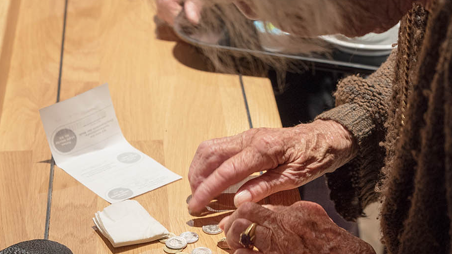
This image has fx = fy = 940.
The white plate at pixel (366, 42) sits 127 cm from the camera.
Looking through the camera, the white napkin at pixel (127, 224) is about 92 cm away.
